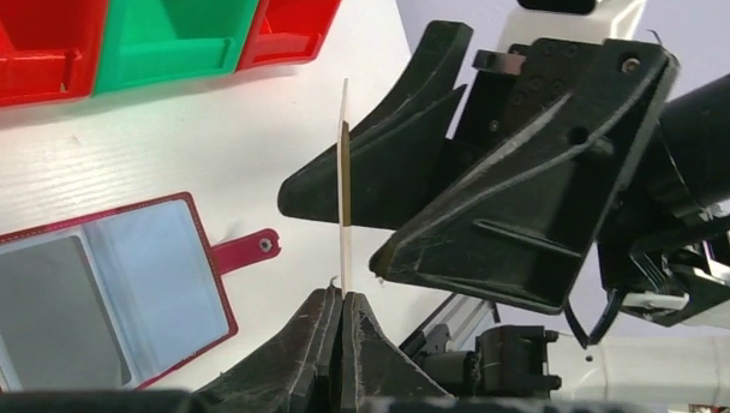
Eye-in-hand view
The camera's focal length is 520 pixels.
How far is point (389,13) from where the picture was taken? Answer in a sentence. Point (389,13) has a depth from the camera of 74.8 centimetres.
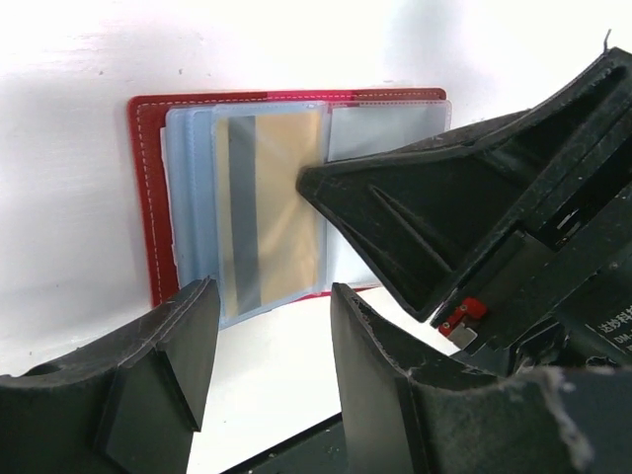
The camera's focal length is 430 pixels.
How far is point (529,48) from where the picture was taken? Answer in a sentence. Point (529,48) has a depth from the camera of 28.5 centimetres.
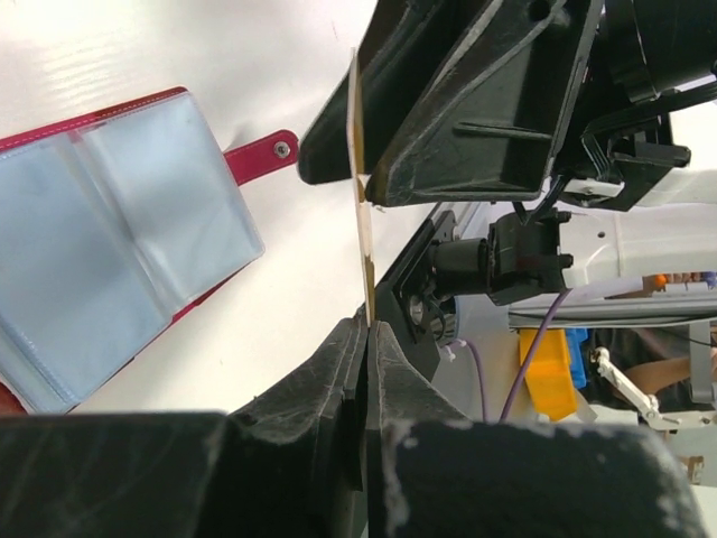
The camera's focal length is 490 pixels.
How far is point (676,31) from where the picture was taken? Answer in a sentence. Point (676,31) has a depth from the camera of 20.6 centimetres.
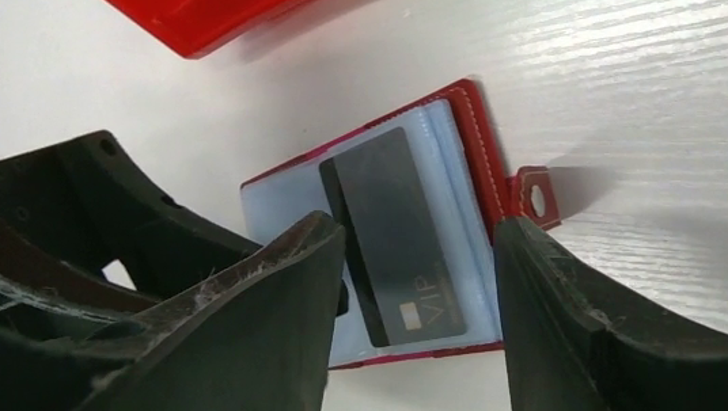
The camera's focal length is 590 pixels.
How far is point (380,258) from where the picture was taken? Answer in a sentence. Point (380,258) has a depth from the camera of 25.7 centimetres.
